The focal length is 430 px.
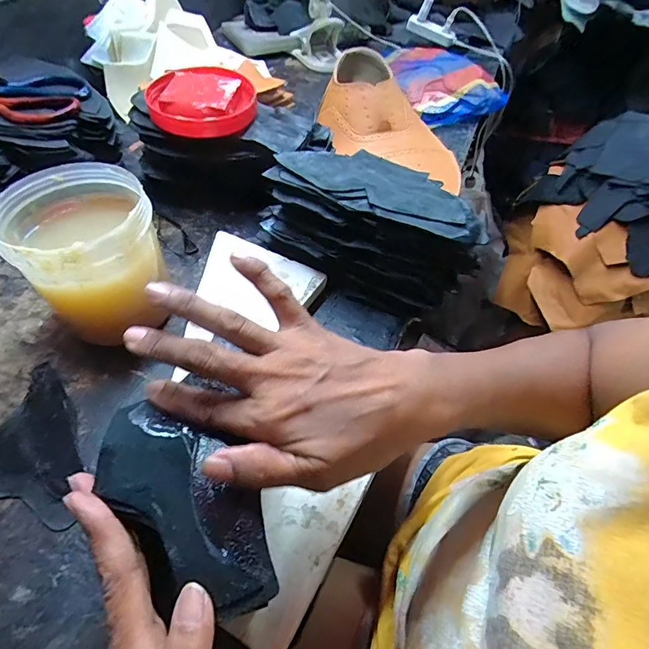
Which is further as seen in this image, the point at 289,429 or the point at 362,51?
the point at 362,51

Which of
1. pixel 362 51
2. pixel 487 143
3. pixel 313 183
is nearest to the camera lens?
pixel 313 183

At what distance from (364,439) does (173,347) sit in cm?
11.1

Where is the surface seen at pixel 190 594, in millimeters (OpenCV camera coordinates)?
(-61, 122, 192)

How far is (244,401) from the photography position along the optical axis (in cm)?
22.6

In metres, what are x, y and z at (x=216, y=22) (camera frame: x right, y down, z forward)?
(-0.237, -0.661, 0.931)

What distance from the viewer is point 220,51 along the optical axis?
786mm

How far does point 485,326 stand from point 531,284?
0.471 m

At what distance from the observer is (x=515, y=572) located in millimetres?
200

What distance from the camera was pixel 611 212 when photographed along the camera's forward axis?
83.8 centimetres

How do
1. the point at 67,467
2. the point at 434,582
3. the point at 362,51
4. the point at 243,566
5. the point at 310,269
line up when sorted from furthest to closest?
the point at 362,51 → the point at 310,269 → the point at 67,467 → the point at 434,582 → the point at 243,566

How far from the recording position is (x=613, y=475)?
7.32 inches

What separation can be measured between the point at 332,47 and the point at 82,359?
0.762 metres

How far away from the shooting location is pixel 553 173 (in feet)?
3.066

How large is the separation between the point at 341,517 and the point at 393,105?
562mm

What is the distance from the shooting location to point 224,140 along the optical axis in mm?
481

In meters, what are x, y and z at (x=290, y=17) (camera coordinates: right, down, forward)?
(-0.070, -0.635, 0.880)

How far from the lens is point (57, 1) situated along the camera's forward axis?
650 millimetres

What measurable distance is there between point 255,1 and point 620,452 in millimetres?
1101

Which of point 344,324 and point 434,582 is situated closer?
point 434,582

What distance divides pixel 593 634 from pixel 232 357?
193mm

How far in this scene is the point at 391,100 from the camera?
617 millimetres

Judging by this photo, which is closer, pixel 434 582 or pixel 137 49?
pixel 434 582
